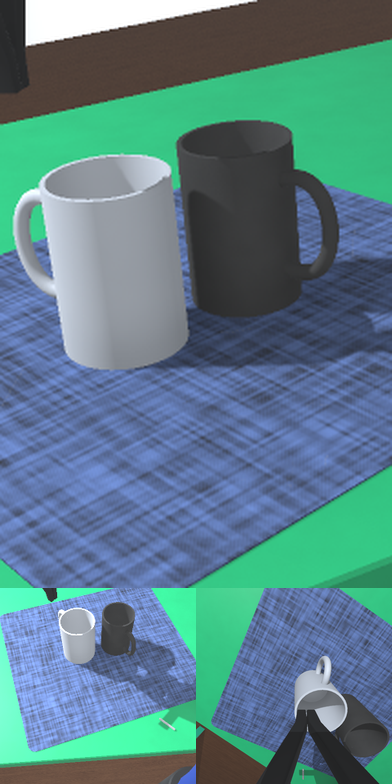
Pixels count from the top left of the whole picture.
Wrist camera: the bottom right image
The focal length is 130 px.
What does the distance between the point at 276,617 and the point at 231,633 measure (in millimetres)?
90

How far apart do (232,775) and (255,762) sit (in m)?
0.40

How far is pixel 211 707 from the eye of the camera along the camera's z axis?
0.30m

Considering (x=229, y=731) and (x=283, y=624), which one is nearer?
(x=283, y=624)

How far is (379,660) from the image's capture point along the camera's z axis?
0.869ft

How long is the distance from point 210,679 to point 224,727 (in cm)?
12.2

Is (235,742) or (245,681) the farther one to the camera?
(235,742)

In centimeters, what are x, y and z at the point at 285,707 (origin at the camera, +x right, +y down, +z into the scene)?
(-1.9, 4.9, 30.2)

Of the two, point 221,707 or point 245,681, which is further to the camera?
point 221,707

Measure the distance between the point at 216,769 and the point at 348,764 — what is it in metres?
2.13

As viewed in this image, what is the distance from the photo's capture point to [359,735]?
0.26 metres

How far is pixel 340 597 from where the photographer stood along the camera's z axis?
228 mm

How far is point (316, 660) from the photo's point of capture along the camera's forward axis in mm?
265

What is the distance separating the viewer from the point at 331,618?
24.0 cm

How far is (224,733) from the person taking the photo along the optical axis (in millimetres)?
330

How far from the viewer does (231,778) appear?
1708 mm

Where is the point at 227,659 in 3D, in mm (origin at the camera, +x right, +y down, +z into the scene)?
(-135, -55, 267)
